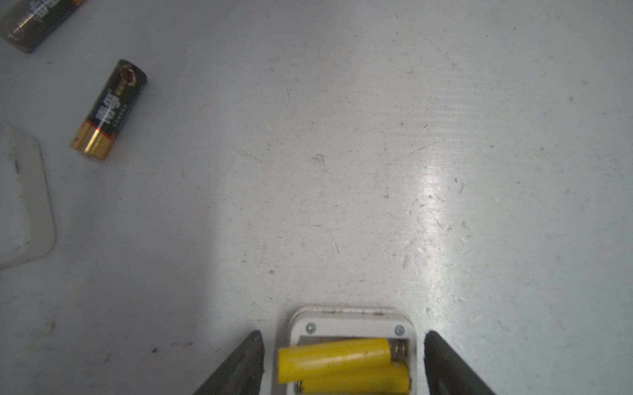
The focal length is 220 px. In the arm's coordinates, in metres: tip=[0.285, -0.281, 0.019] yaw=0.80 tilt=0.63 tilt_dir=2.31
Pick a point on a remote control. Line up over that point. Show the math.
Remote control: at (349, 321)
Spot straight below the gripper: (336, 341)
Gap right in the picture ≈ 0.006 m
Gap up in the picture ≈ 0.008 m
Picture right, in the arm's axes = (cos(yaw), sin(yaw)) = (cos(0.80), sin(0.80)) = (0.697, 0.717)
Picture up, in the arm's axes = (-sin(yaw), cos(yaw)) = (-0.717, 0.697)
Move = gap right × picture right + gap up × picture up = 0.006 × (0.697, 0.717) + 0.008 × (-0.717, 0.697) = (-0.002, 0.010) m
New position = tip + move = (0.285, -0.281) + (-0.002, 0.010) = (0.283, -0.271) m
Length of the move = √((-0.002)² + 0.010²) = 0.010 m
Already lined up (within 0.02 m)? 0.010 < 0.02, so yes
